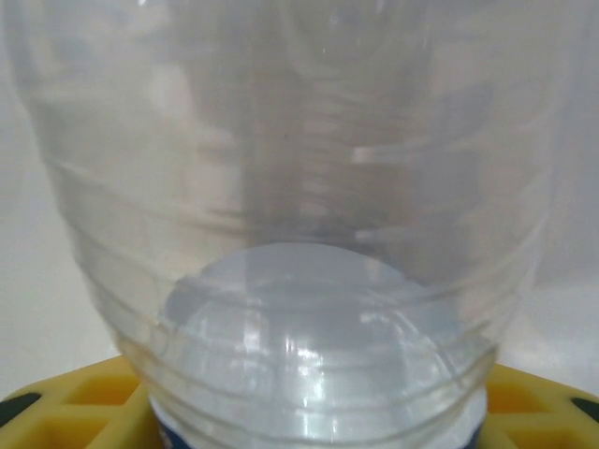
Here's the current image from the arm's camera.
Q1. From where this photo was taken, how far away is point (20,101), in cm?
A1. 10.1 cm

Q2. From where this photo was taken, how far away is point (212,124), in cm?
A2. 9.5 cm

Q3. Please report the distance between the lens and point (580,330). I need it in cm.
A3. 10.2 cm

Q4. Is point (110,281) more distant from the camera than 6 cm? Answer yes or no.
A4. yes

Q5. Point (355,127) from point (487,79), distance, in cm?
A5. 3.2 cm

